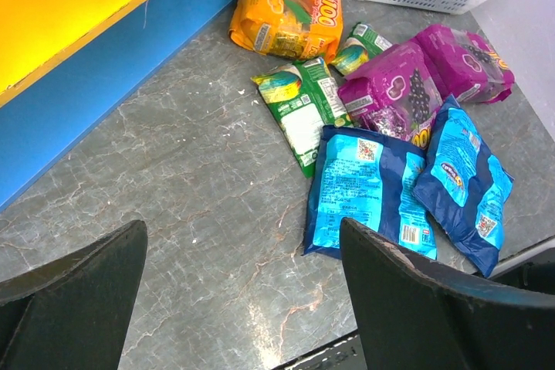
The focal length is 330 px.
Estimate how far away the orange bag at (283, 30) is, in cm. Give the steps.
Actual size ≈ 16.8 cm
Opposite edges: (230, 30), (342, 30)
Size in the image = 342 - 230 = 112 px
Depth = focal length · actual size / size in the image = 330 · 16.8 / 112 = 49.5 cm
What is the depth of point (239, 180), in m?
0.433
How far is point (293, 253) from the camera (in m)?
0.417
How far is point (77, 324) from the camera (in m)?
0.087
